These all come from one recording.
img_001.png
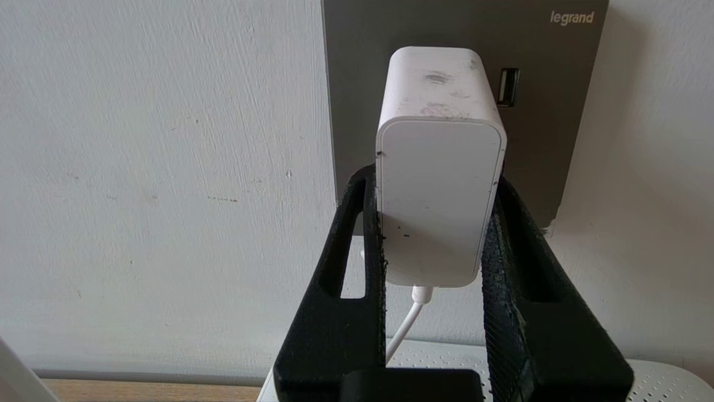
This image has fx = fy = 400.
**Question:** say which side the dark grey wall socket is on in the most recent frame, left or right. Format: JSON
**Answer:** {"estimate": "right"}

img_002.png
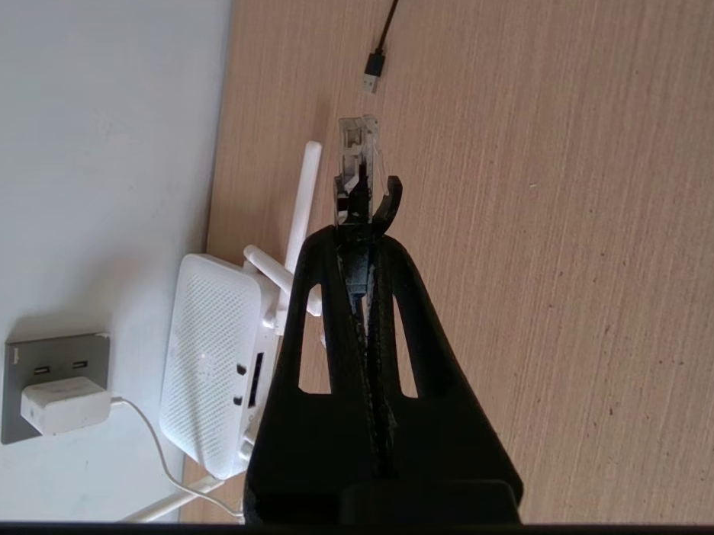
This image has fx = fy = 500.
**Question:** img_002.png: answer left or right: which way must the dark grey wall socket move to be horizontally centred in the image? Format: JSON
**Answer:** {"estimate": "right"}

